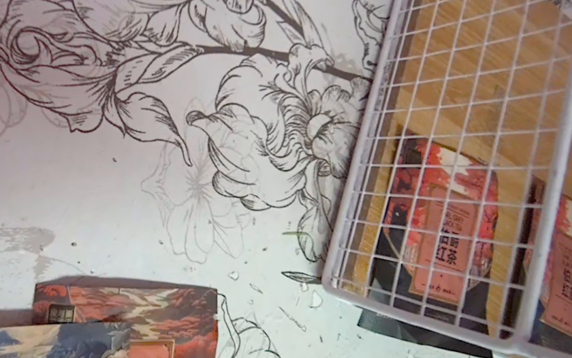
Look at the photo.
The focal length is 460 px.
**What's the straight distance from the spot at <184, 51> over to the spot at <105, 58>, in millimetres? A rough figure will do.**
35

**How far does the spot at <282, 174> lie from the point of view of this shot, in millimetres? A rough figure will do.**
218

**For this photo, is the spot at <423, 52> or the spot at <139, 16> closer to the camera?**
spot at <139, 16>

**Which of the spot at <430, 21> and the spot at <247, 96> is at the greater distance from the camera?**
spot at <430, 21>

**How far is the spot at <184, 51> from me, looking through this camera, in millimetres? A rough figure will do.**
185

